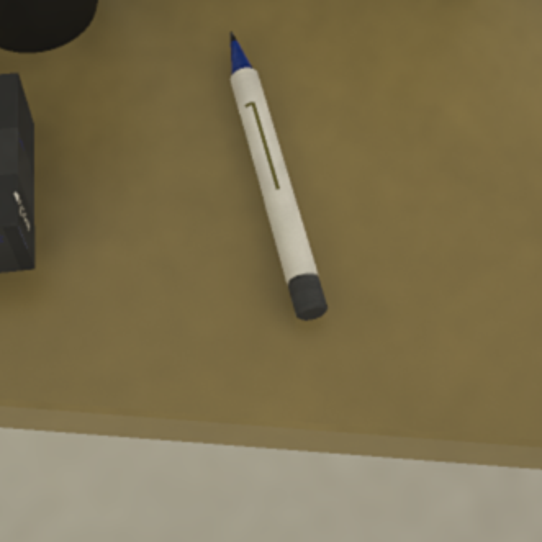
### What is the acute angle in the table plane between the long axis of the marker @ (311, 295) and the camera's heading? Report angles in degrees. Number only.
18

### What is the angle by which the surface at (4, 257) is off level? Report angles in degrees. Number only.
90

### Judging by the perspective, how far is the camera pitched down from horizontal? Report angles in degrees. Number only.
63

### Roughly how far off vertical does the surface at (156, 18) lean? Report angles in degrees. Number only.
90

